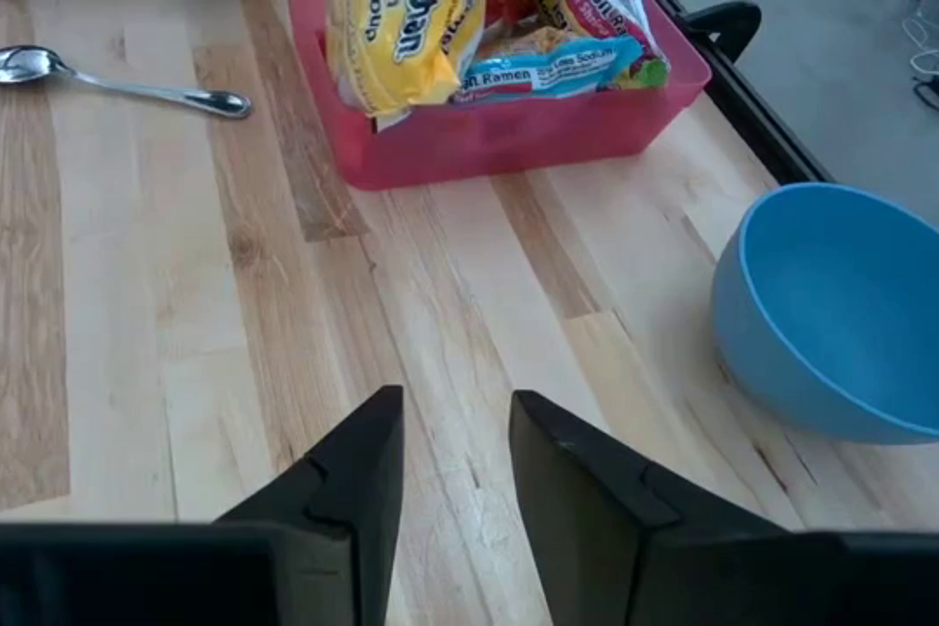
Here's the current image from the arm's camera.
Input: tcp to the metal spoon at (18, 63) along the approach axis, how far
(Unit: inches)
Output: 11.8 inches
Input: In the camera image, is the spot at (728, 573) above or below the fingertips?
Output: below
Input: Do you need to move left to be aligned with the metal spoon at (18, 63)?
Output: yes
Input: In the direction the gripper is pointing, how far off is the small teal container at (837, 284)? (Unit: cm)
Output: 23.4 centimeters
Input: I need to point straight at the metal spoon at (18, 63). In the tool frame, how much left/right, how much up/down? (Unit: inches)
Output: left 10.3 inches, up 3.2 inches
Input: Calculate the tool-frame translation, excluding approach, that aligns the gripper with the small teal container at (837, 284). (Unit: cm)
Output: right 25.2 centimeters, down 4.8 centimeters
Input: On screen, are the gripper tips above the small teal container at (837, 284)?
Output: no
